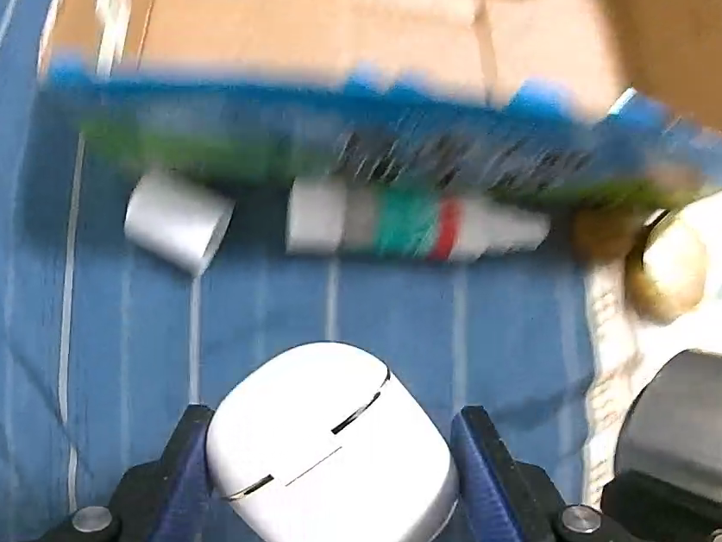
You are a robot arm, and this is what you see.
> Planning a pinch grasp on the cap near (x=179, y=218): how wide is it? (in centimetres)
5.1 cm.
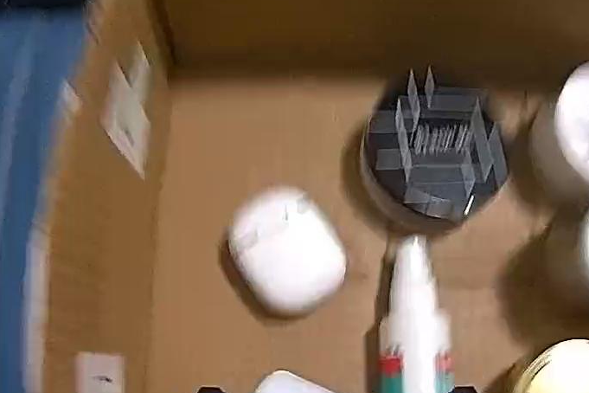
> Planning a pinch grasp on the white earbud case near (x=285, y=250): how wide is it? (in centimetres)
5.0 cm.
